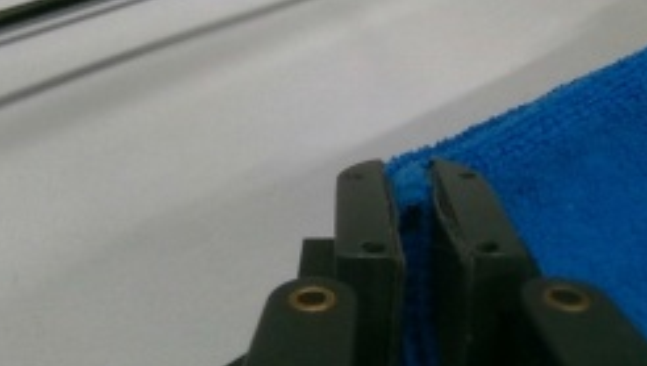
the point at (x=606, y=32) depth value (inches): 8.0
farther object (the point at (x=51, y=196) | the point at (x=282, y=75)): point at (x=282, y=75)
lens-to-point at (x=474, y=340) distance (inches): 2.9
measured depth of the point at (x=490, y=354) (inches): 2.9
